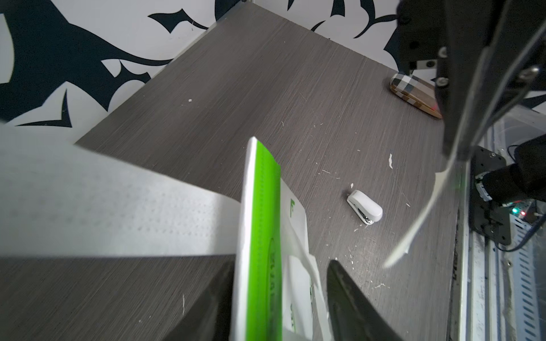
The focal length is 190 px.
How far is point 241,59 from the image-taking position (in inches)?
19.66

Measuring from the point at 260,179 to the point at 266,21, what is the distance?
0.64 metres

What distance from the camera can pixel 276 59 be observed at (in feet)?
1.68

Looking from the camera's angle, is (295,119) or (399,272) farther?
(295,119)

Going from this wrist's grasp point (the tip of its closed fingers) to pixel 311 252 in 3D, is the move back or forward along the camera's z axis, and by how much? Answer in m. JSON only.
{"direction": "forward", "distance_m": 0.227}

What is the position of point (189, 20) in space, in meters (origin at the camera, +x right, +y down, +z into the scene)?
(-0.233, -0.353, 0.498)

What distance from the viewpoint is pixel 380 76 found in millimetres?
527

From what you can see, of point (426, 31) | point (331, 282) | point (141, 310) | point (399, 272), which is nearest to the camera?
point (331, 282)

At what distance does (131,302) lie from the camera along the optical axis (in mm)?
270

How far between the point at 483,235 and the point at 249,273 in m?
0.51

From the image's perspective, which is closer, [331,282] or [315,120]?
[331,282]

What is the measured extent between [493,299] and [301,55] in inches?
24.27

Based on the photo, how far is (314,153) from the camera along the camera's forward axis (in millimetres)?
403

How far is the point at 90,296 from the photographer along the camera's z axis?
0.878 feet

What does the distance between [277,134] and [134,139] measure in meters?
0.28

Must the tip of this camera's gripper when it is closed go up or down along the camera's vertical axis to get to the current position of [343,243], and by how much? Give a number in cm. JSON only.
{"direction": "down", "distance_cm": 8.0}

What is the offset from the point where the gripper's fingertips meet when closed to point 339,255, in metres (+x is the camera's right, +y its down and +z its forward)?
(0.106, 0.096, 0.231)

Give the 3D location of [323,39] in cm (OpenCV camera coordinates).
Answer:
(13.7, -35.1, 57.2)

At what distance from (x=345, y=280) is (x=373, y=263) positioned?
12.16 inches

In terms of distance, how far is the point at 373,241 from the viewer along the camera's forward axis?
1.119 feet

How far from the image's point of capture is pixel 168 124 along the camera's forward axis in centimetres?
39.6

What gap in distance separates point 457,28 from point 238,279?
0.483 feet

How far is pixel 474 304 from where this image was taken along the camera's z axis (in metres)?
0.32

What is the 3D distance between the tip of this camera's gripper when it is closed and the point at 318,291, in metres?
0.26

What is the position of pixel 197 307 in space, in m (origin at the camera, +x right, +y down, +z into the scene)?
(-0.029, 0.047, 0.067)

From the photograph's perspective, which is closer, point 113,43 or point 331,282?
point 331,282

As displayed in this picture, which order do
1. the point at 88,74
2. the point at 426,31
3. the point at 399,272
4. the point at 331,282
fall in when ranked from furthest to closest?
the point at 88,74 > the point at 399,272 > the point at 426,31 > the point at 331,282
